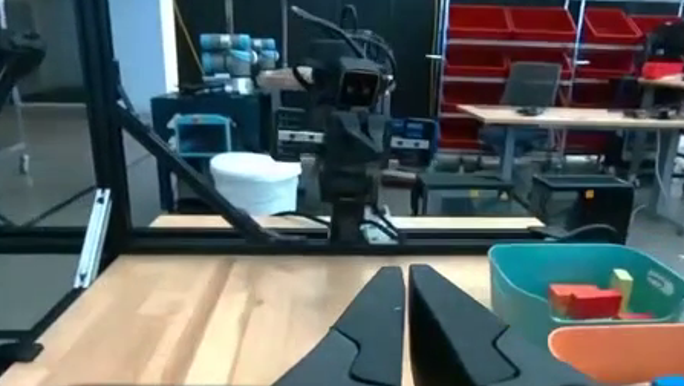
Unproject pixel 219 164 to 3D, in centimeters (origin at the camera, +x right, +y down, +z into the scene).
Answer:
(-56.4, -13.1, 231.0)

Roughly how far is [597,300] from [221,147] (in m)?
2.408

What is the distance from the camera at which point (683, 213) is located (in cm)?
364.4

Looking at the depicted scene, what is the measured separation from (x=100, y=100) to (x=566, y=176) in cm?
250.6

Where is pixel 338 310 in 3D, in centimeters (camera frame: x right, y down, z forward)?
(-0.3, 14.9, 62.9)

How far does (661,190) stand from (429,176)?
2192mm

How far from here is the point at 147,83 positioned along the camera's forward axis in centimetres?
484.6

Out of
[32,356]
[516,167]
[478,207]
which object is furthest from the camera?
[516,167]

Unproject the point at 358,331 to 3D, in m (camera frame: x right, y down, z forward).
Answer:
(0.003, 0.021, 0.074)

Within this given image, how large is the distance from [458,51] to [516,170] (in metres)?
1.341

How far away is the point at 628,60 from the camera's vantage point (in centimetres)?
433.0

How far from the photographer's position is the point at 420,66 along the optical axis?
458.4 cm

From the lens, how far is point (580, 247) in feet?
2.086

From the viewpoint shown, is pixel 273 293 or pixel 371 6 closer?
pixel 273 293

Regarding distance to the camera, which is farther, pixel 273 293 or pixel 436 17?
pixel 436 17

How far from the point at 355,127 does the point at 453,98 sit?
13.485 ft

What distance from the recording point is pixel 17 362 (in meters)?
0.515

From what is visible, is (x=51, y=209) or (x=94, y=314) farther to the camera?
(x=51, y=209)

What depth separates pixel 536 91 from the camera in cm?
373.0

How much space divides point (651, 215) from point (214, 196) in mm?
3801

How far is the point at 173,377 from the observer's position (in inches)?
19.49

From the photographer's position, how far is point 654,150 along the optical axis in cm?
390.5

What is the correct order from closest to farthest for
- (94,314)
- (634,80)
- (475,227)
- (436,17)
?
(94,314)
(475,227)
(634,80)
(436,17)
